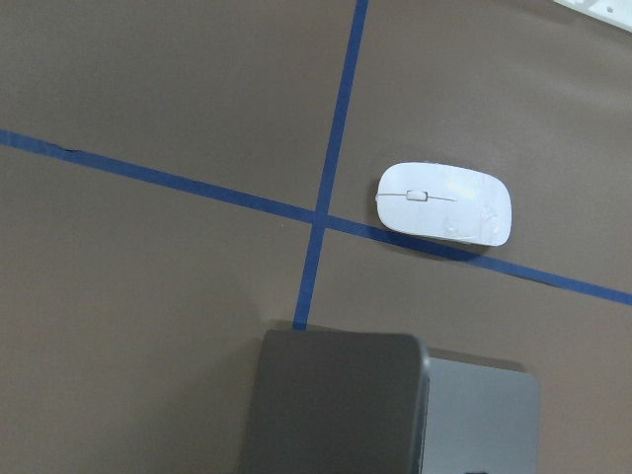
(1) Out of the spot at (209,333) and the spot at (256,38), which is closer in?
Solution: The spot at (209,333) is closer.
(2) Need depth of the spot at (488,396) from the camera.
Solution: About 33.9cm from the camera.
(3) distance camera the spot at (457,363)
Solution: Close to 33.8cm.
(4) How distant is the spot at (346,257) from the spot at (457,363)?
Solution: Estimated: 11.4cm.
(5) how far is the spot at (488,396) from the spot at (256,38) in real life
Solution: Best guess: 32.6cm.
